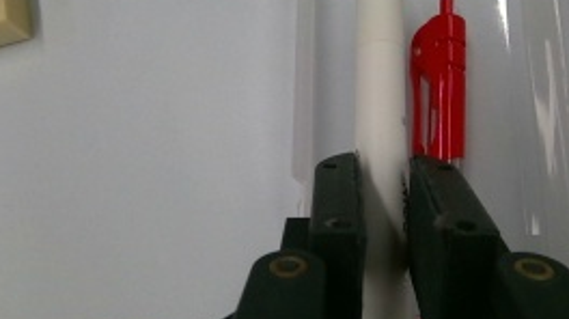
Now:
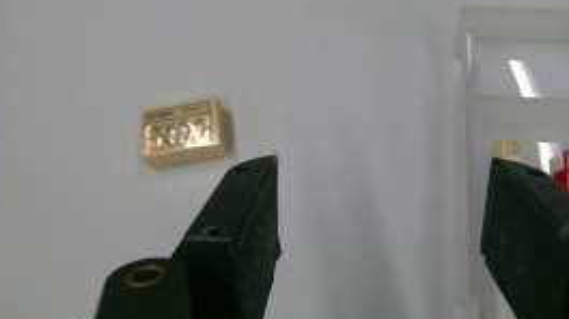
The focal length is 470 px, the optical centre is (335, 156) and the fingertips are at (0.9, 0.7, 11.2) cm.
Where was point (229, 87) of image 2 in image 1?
out of view
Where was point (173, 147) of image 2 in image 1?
out of view
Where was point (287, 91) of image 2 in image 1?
out of view
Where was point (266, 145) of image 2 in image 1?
[80, 24]
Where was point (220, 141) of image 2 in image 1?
[10, 17]
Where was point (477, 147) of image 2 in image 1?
out of view
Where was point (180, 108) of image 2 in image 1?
out of view
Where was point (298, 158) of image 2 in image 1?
[118, 32]
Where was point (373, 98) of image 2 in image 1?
out of view
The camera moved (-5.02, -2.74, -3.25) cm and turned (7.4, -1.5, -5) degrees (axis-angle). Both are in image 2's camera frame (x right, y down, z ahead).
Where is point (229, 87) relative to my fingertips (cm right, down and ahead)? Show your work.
In image 1: out of view, so can't triangulate
Estimated depth ≈ 20.9 cm
Right of the camera = (x − centre x) × depth / focal length = (229 − 335) × 20.9 / 470 = -4.7 cm
Down from the camera = (y − centre y) × depth / focal length = (87 − 156) × 20.9 / 470 = -3.1 cm
Offset = (right, down, depth) − fingertips = (-4.7, -3.1, 20.9) − (0.9, 0.7, 11.2) = (-5.6, -3.8, 9.7) cm
Between the fingers? no
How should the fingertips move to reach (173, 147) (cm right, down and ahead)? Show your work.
In image 1: out of view, so can't triangulate
Estimated depth ≈ 18.6 cm
Right of the camera = (x − centre x) × depth / focal length = (173 − 335) × 18.6 / 470 = -6.4 cm
Down from the camera = (y − centre y) × depth / focal length = (147 − 156) × 18.6 / 470 = -0.4 cm
Offset = (right, down, depth) − fingertips = (-6.4, -0.4, 18.6) − (0.9, 0.7, 11.2) = (-7.3, -1.1, 7.4) cm
Between the fingers? no
